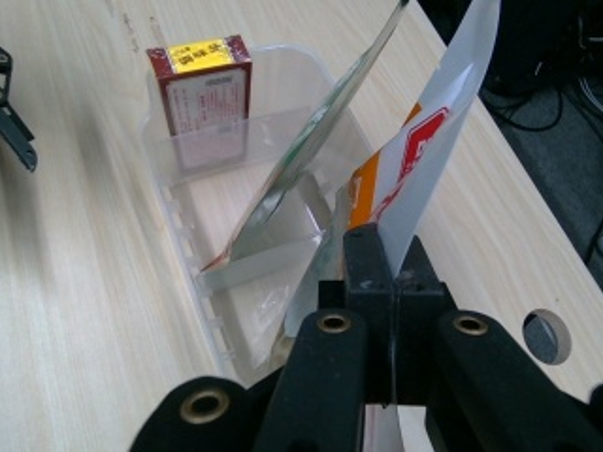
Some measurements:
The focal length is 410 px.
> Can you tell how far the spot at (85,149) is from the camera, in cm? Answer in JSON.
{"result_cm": 36.0}
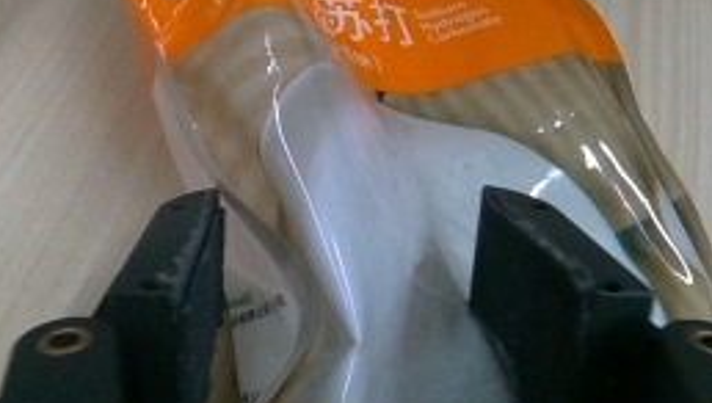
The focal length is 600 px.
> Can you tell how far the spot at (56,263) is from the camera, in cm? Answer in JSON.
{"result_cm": 11.3}
